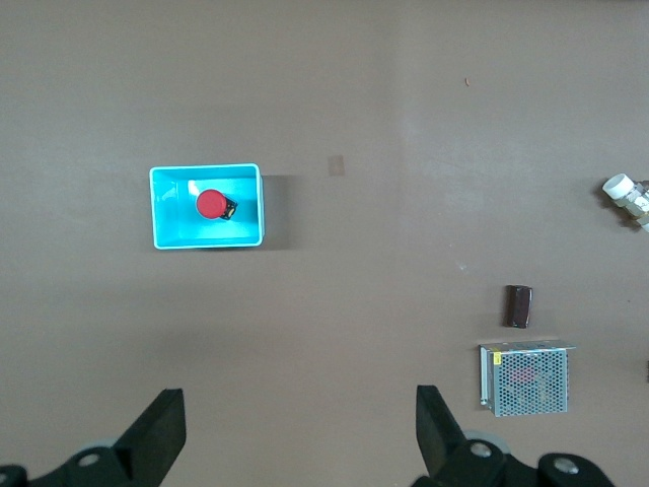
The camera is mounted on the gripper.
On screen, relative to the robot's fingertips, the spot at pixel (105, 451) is lower.
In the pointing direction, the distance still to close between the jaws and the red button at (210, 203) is 36.1 centimeters.
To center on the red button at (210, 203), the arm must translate left.
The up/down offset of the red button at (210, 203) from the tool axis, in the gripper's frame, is 8.9 centimeters up.
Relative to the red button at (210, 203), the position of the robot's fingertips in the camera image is lower.
